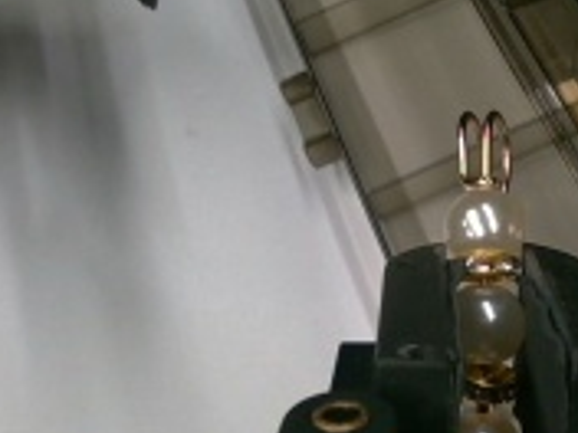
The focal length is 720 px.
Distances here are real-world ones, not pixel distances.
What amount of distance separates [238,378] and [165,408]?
24 mm

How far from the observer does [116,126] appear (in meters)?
0.278

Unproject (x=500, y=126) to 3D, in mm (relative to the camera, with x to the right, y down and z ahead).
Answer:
(31, -13, 103)

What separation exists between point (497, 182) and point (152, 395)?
0.162m

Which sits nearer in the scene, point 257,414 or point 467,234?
point 467,234

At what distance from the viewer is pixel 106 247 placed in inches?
10.05

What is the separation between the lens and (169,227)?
0.252 meters

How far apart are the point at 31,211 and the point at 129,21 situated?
3.36 inches

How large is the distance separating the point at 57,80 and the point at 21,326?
0.325ft

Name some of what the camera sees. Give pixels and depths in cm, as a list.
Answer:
- pin (481, 398): 8.5 cm

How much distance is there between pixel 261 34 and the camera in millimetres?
279

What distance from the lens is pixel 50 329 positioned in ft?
0.811

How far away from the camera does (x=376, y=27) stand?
0.863 feet

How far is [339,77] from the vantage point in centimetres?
25.7

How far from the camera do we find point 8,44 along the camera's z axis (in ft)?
1.018

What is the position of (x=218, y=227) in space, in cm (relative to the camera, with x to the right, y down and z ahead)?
(-2.2, 0.4, 24.7)

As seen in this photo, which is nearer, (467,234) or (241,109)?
(467,234)

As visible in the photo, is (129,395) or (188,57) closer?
(129,395)
